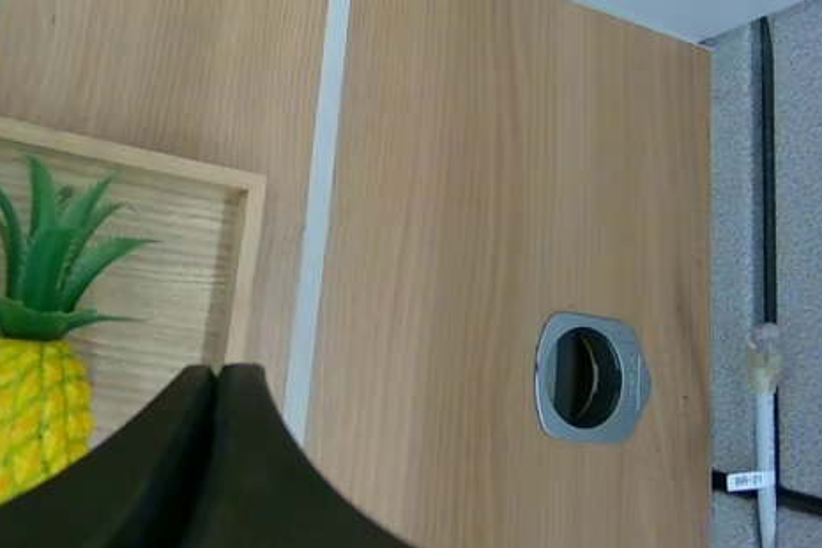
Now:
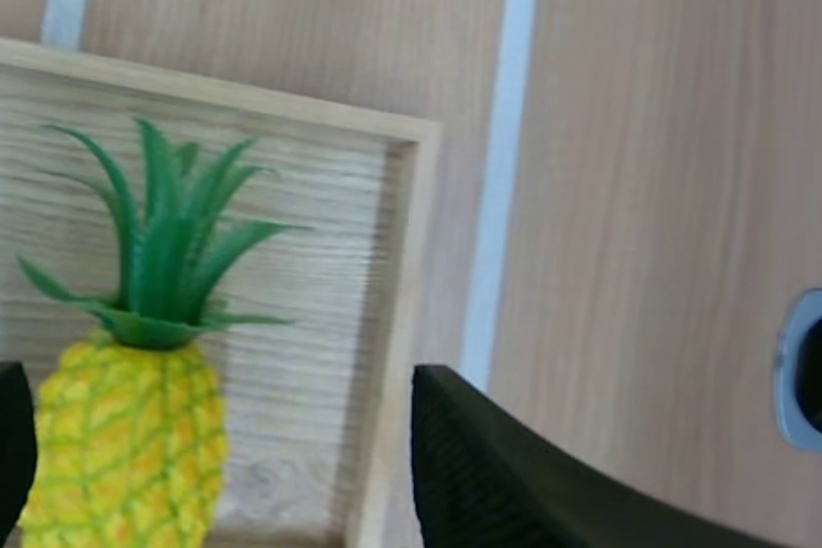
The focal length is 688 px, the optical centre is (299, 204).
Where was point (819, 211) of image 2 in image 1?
[559, 252]
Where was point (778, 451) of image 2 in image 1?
[541, 441]
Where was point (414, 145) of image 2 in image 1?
[246, 193]
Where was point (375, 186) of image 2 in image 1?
[217, 226]
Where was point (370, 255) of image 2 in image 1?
[212, 281]
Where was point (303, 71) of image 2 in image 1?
[160, 136]
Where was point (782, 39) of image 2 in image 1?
[524, 125]
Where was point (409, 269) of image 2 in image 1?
[242, 288]
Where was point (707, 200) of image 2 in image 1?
[477, 243]
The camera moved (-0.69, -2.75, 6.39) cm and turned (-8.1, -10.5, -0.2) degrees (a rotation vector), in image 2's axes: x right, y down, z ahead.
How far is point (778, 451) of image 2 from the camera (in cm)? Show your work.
In image 1: (541, 441)
Lens distortion: small
With the camera's turn undone = (541, 441) rotated by (8.1, 10.5, 0.2) degrees = (680, 353)
Shift in x = 680 - 778 = -98 px
Pixels from centre = 680 - 299 = 381 px
Depth = (focal length × move right - pixels from centre × move ahead) / shift = (688 × (-0.69) - 381 × 6.39) / (-98) = (-474.72 - 2434.59) / (-98) = -2909.31 / (-98) = 29.7 cm
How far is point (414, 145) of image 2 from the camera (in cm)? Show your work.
In image 1: (246, 193)
Lens distortion: small
With the camera's turn undone = (246, 193) rotated by (8.1, 10.5, 0.2) degrees = (373, 94)
Shift in y = 94 - 145 = -51 px
Pixels from centre = 94 - 204 = -110 px
Depth = (focal length × move down - pixels from centre × move ahead) / shift = (688 × (-2.75) - (-110) × 6.39) / (-51) = (-1892 - (-702.9)) / (-51) = -1189.1 / (-51) = 23.3 cm
